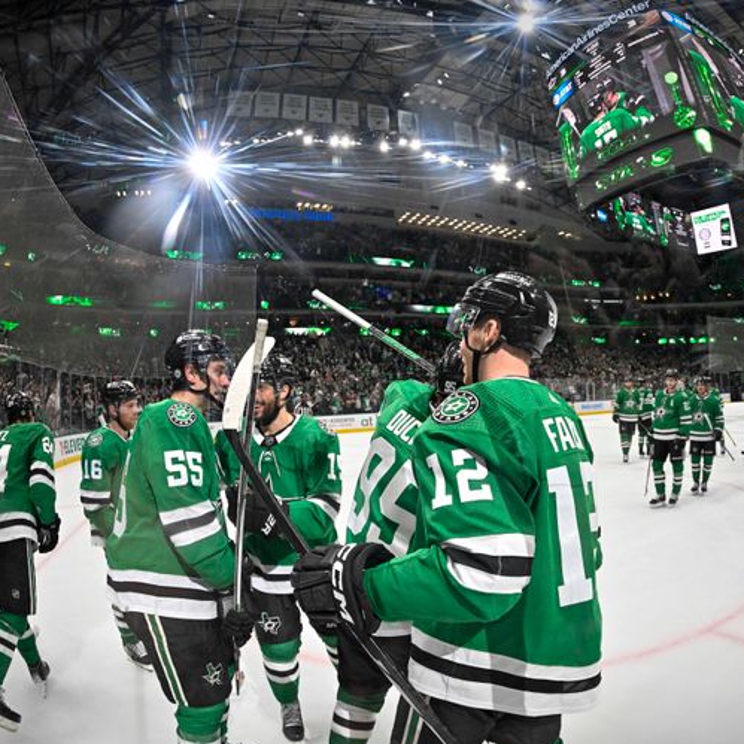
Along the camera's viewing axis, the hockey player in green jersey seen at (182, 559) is 2.98 m out.
